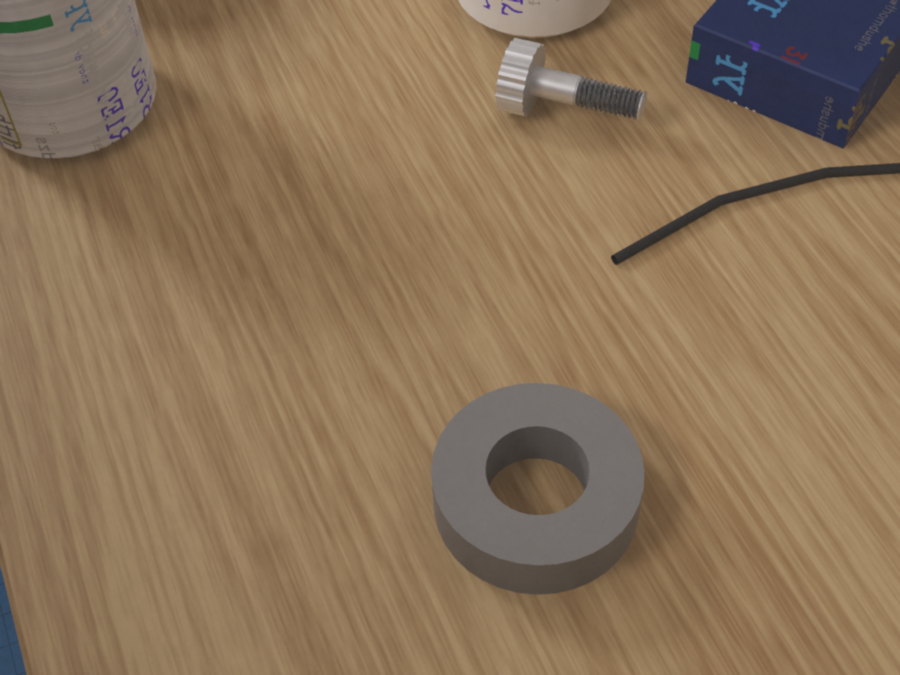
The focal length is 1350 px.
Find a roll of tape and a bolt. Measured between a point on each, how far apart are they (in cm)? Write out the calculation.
Roll of tape: pixel (529, 540), depth: about 40.0 cm
Bolt: pixel (557, 86), depth: about 51.9 cm
Offset across the image: about 15.8 cm
Depth offset = 51.9 - 40.0 = 11.9 cm
Total distance = sqrt(offset across the image^2 + depth offset^2) = sqrt(15.8^2 + 11.9^2) = 19.8 cm
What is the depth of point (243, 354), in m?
0.47
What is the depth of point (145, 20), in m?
0.58
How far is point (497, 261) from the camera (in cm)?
49.1
